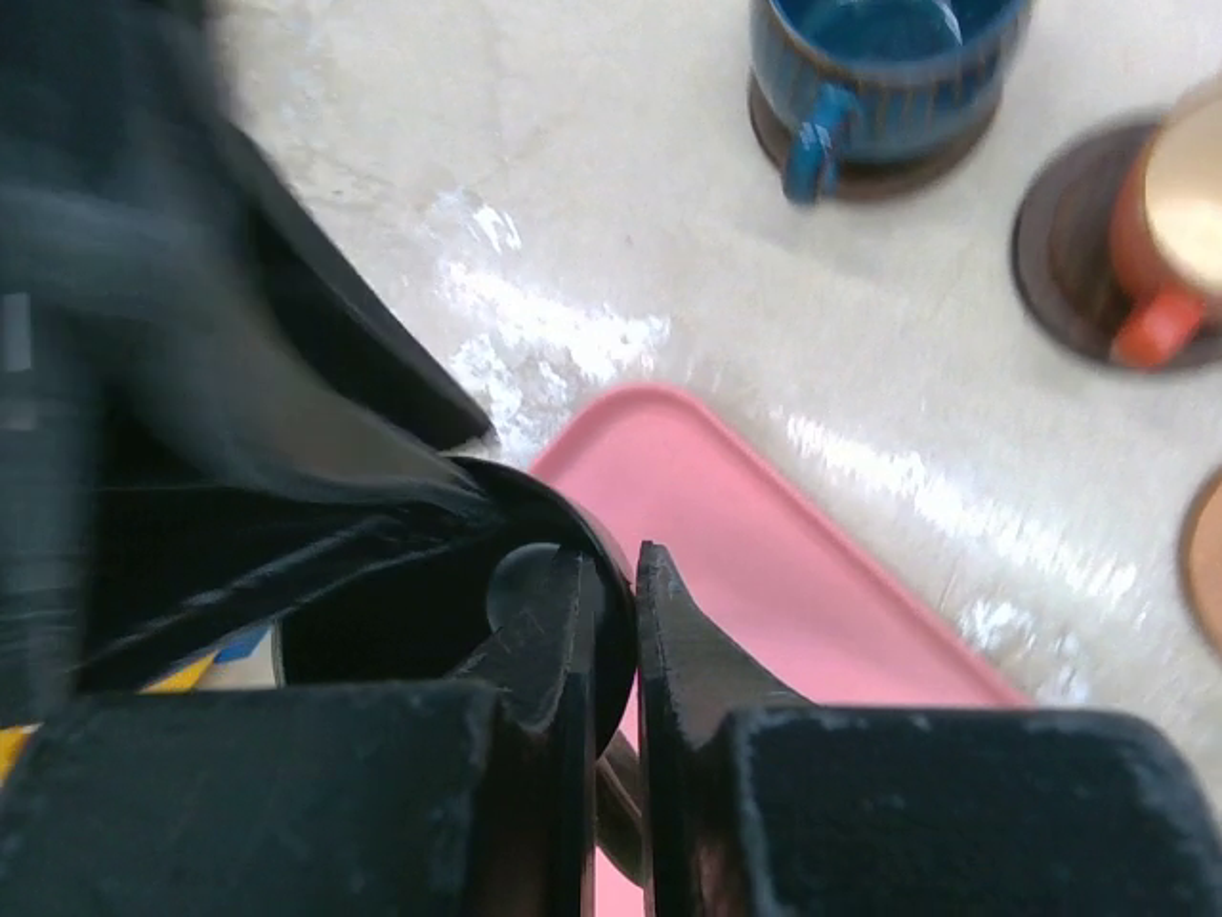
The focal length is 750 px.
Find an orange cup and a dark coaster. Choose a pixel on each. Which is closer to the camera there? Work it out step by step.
Orange cup: at (1165, 239), depth: about 20.0 cm
Dark coaster: at (1072, 295), depth: about 25.4 cm
Depths: 20.0 < 25.4
Closer to the camera: orange cup
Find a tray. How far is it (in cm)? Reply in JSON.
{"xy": [646, 457], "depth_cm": 28.9}
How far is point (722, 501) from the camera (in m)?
0.281
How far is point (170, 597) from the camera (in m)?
0.107
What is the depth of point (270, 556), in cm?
11.7
